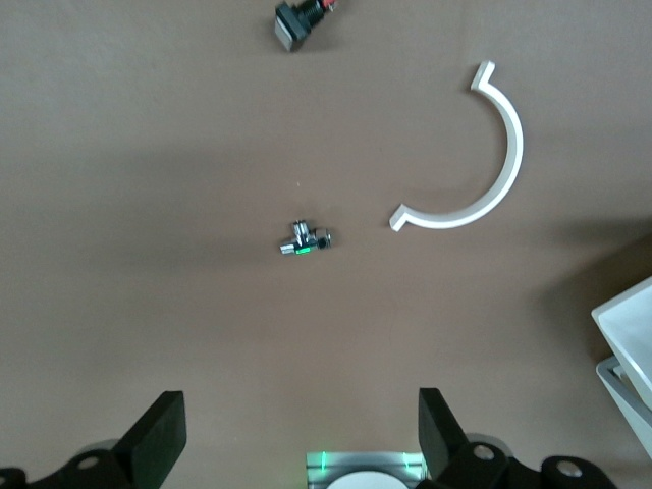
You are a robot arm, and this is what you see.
Query: Depth comparison between the point at x=588, y=277 and the point at x=384, y=468: which is farther?
Result: point at x=384, y=468
Query: What's the depth of the point at x=299, y=189 in this frame? (Unit: cm) Digits only.
Result: 45.2
Query: Which is the closer of the two, the point at x=19, y=22 or the point at x=6, y=177?
Result: point at x=19, y=22
Query: Give the depth of the point at x=120, y=278 relative to the camera. (Unit: cm) Digits only.
Result: 49.9
Query: depth from camera for the point at x=428, y=292
(Unit: cm) Digits only.
Result: 50.0
